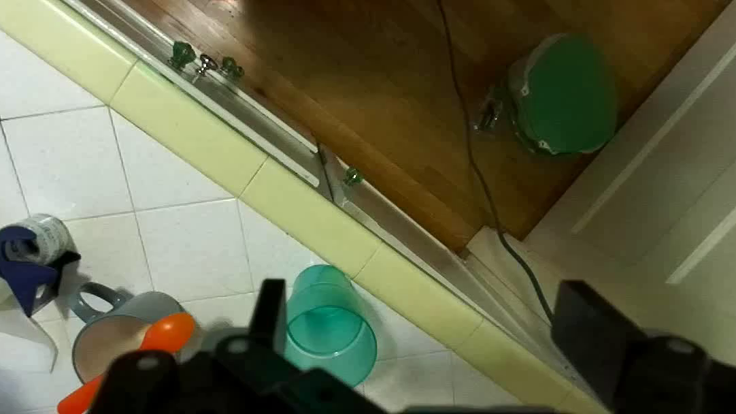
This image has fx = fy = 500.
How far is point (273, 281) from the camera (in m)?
0.154
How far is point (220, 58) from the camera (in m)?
1.335
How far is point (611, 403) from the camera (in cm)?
12.9
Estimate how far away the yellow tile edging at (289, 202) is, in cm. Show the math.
Actual size ≈ 5.6 cm
Endpoints: (274, 224), (304, 182)
Size in the image = √((304 − 274)² + (224 − 182)²) = 52 px
Distance from the camera = focal length × actual size ÷ size in the image = 500 × 5.6 ÷ 52 = 53.8 cm
